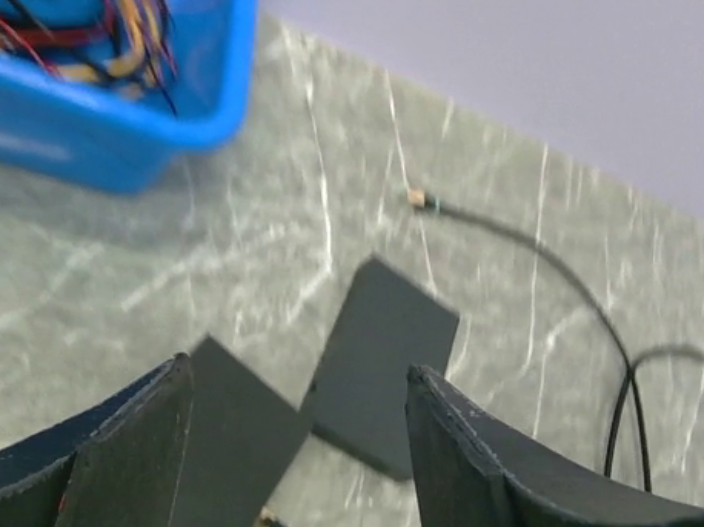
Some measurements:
1. Can you tell if the spot at pixel 212,454 is more than 250 mm away from the camera? Return a boolean.
True
2. Give the 3D distance separating the spot at pixel 212,454 and the spot at pixel 348,82. Report lengths in millimetres. No need to be exact. Tell me briefly.
approx 405 mm
3. How far does the spot at pixel 223,483 lie from the point of view of this shot? Report lengths in millimetres. No need to be exact. Tell me briefly.
Depth: 366 mm.
4. Estimate the distance between the camera and the spot at pixel 484,92. Report lengths in millimetres. No need to be exact. Tell me briefly.
About 703 mm.
